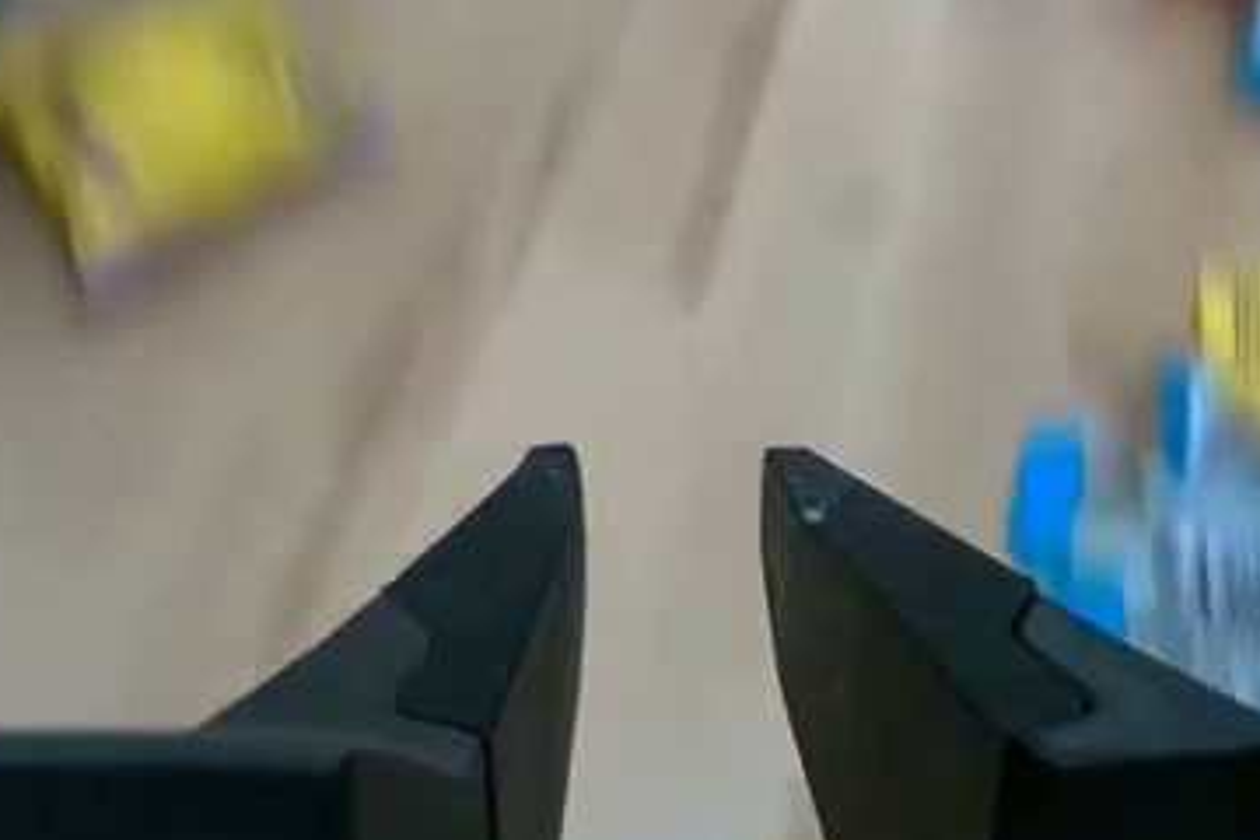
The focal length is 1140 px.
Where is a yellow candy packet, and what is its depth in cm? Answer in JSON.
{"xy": [155, 113], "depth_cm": 24.6}
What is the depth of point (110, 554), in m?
0.215
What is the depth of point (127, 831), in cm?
3.6
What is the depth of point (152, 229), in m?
0.239
